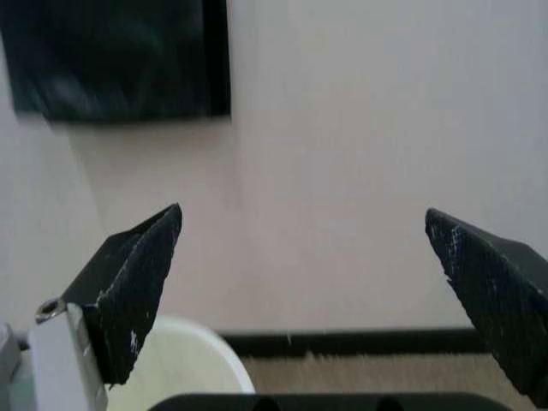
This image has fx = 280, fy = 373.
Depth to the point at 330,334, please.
Roughly 60.4 centimeters from the viewpoint.
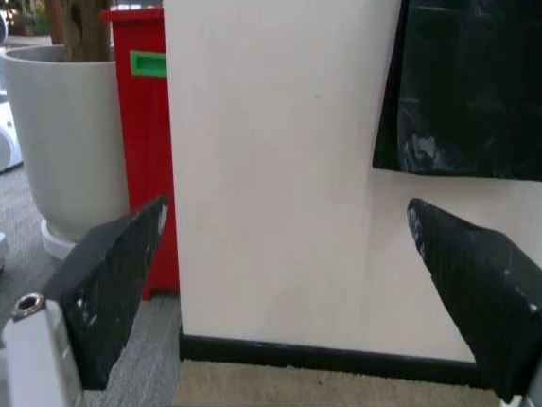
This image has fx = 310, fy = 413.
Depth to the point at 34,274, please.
Roughly 94.5 centimeters from the viewpoint.
